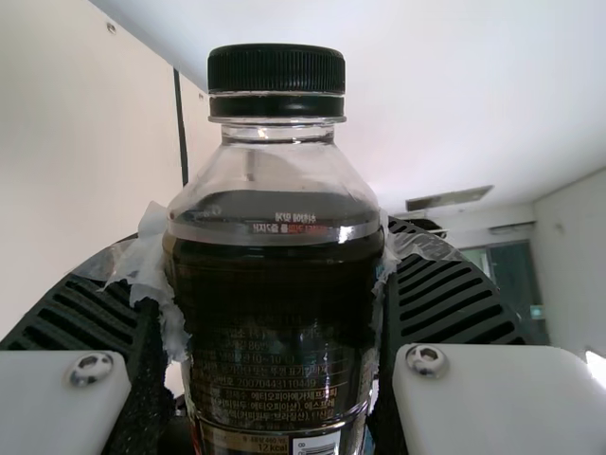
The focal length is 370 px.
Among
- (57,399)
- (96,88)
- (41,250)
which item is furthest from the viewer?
(96,88)

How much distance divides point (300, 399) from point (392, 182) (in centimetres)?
156.3

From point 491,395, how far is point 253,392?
5.6cm

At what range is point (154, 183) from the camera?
61.2 centimetres

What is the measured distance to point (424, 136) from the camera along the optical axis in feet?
3.779

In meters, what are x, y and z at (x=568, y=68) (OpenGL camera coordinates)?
(0.601, 0.345, -0.828)

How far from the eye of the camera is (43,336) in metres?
0.079

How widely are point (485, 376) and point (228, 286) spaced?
2.20 inches

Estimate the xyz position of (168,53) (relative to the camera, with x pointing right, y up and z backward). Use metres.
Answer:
(-0.262, 0.324, -0.710)

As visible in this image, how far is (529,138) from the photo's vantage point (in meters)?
1.198

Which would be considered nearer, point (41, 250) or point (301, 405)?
point (301, 405)

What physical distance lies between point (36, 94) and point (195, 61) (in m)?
0.364

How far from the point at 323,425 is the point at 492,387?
0.052 m

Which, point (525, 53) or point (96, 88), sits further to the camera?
point (525, 53)

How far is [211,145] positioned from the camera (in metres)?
0.795

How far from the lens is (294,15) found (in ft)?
2.109

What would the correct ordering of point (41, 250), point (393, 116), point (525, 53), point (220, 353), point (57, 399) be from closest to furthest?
point (57, 399)
point (220, 353)
point (41, 250)
point (525, 53)
point (393, 116)

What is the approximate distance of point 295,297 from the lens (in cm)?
8.8

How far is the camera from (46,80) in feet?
1.467

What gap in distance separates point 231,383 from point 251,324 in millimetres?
18

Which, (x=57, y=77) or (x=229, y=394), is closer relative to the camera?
(x=229, y=394)

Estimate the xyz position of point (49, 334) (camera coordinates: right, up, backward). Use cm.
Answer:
(-5.4, -2.4, -7.8)

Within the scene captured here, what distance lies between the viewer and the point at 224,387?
9.4 centimetres
